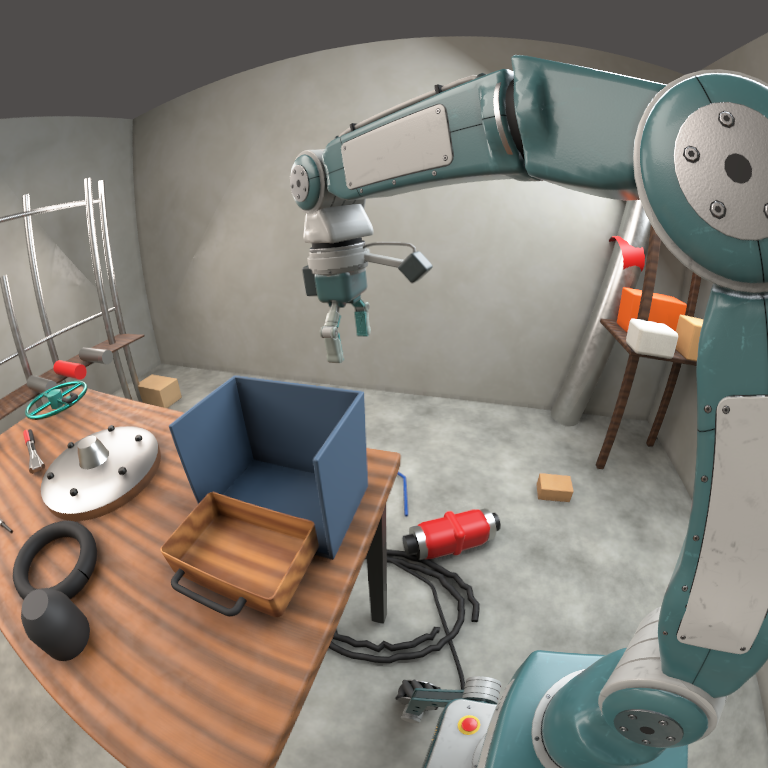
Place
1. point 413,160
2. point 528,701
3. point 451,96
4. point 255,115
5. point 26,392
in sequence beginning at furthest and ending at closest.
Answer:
point 255,115
point 26,392
point 528,701
point 413,160
point 451,96

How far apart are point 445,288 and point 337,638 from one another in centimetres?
208.4

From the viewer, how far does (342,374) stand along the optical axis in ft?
9.374

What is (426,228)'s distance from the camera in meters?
2.205

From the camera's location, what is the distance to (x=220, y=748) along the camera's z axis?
25.3cm

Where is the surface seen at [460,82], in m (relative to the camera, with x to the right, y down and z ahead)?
(0.050, -0.197, 0.178)

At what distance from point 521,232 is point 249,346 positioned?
2.316 metres

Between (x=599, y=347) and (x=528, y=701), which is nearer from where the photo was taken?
(x=528, y=701)

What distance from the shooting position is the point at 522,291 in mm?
2217

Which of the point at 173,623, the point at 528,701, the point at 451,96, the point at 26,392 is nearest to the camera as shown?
the point at 451,96

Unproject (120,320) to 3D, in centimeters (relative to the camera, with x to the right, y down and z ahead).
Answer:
(-204.0, -49.2, 228.4)

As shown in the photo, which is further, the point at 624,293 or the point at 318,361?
the point at 318,361

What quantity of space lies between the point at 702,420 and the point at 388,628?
4.418 ft

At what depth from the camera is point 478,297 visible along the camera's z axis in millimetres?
2317

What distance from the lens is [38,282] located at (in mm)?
1598

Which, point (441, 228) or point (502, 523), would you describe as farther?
point (441, 228)

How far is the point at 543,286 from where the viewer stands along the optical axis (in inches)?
85.10

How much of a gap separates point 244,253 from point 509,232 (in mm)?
1969

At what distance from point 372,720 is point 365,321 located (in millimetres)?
1196

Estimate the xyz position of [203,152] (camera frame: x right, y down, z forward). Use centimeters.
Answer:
(-146.5, -188.0, 229.3)

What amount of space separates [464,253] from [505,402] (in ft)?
3.660

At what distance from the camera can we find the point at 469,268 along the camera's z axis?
88.53 inches

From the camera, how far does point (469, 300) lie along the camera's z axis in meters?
2.343
